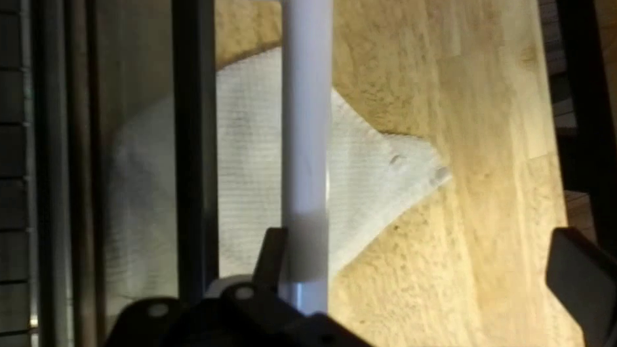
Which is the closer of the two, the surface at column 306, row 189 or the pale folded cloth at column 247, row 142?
the surface at column 306, row 189
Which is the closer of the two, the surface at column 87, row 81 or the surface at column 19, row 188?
the surface at column 19, row 188
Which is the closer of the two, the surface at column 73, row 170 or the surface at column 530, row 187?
the surface at column 73, row 170
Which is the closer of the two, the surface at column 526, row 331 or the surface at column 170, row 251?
the surface at column 170, row 251
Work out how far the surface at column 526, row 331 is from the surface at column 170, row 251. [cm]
about 31.6 centimetres
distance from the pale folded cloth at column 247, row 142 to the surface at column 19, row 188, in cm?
about 13.3 centimetres
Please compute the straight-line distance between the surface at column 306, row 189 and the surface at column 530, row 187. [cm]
about 32.0 centimetres
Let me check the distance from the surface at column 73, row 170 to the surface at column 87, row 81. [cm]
about 5.5 centimetres
